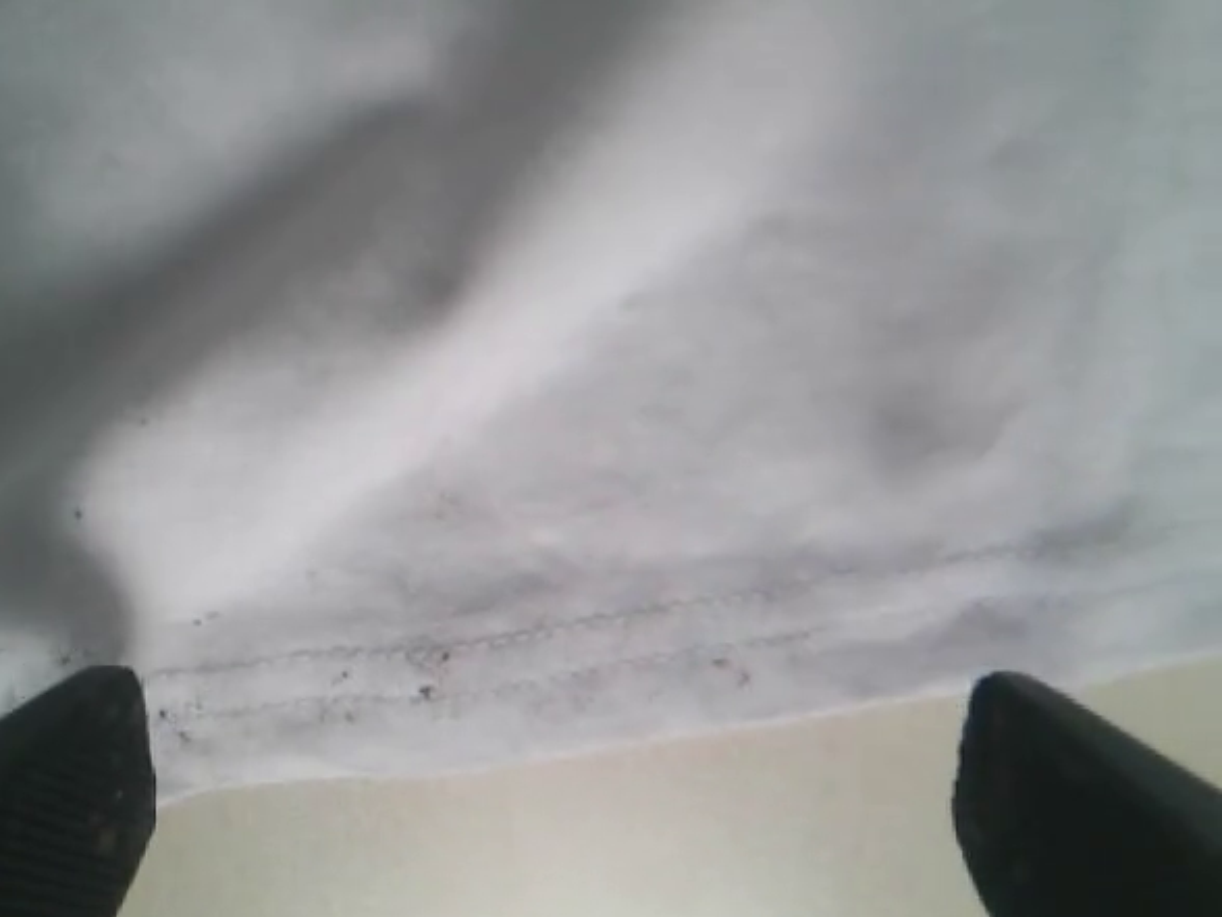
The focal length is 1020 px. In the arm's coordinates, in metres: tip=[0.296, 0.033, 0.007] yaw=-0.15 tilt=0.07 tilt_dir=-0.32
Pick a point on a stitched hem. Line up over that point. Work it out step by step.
Stitched hem: at (620, 626)
Spot straight below the gripper: (533, 609)
Gap right in the image ≈ 0.013 m
Gap up in the image ≈ -0.003 m
Image right, in the arm's axes = (cos(yaw), sin(yaw)) = (cos(-0.15), sin(-0.15)) = (0.989, -0.149)
Image up, in the arm's axes = (-sin(yaw), cos(yaw)) = (0.149, 0.989)
Move = gap right * image right + gap up * image up = 0.013 * (0.989, -0.149) + (-0.003) * (0.149, 0.989) = (0.012, -0.005) m
New position = tip + move = (0.296, 0.033) + (0.012, -0.005) = (0.308, 0.028) m
Length of the move = sqrt(0.012^2 + (-0.005)^2) = 0.013 m
Already lined up (within 0.02 m)? 0.013 < 0.02, so yes
